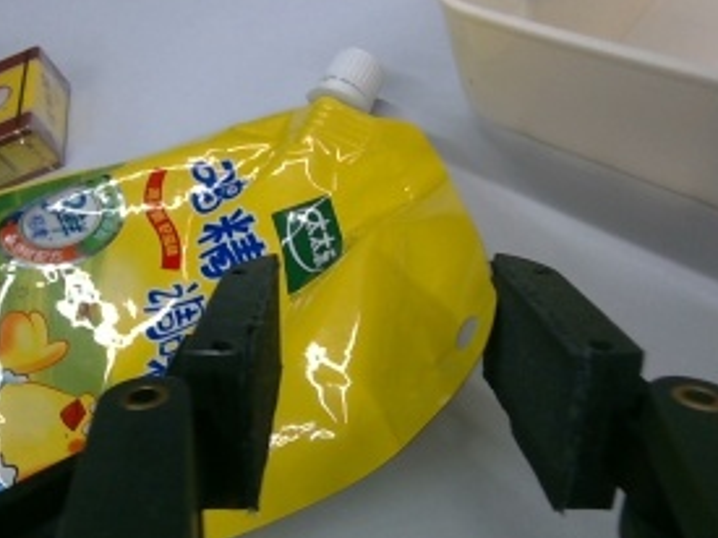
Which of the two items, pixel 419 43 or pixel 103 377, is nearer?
pixel 103 377

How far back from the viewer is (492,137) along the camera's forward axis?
0.606 ft

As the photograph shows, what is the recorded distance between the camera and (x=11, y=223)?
0.180m

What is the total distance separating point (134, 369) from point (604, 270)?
133 millimetres

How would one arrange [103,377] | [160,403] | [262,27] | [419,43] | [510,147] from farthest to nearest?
[262,27]
[419,43]
[510,147]
[103,377]
[160,403]

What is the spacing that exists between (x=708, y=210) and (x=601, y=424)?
108 millimetres

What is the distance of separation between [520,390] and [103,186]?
157mm

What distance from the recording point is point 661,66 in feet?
0.390

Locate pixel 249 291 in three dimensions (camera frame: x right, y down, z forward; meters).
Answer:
(-0.018, 0.004, 0.091)

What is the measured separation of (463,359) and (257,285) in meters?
0.037

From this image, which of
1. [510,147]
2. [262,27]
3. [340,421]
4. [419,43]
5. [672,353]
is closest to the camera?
[340,421]

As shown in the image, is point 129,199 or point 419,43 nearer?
point 129,199

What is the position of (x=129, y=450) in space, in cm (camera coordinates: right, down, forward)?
(-2.4, 1.9, 5.8)

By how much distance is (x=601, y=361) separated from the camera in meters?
0.070

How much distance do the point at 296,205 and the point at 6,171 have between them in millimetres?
138

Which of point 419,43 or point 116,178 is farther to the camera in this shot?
point 419,43

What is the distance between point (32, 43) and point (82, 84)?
67 mm

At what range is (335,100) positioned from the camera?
0.616 ft

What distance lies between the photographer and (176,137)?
226mm

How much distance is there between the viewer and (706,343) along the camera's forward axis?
136 mm

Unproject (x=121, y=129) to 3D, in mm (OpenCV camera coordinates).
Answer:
(-102, -60, 237)

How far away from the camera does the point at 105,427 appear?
0.202 ft

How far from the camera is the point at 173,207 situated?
0.186 m
